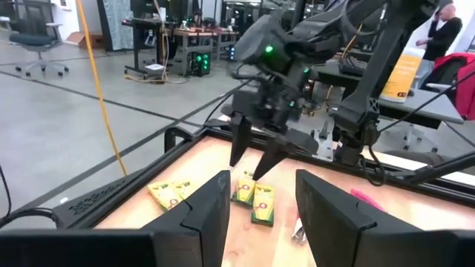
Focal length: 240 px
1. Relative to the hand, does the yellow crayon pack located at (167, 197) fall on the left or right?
left
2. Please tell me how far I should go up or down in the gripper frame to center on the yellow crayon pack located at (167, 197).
down by 177 mm
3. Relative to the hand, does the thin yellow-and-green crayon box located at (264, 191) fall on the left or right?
right
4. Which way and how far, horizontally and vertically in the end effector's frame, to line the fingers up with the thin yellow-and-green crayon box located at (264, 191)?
right by 37 mm, then down by 200 mm
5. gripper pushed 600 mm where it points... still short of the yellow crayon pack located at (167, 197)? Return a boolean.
false
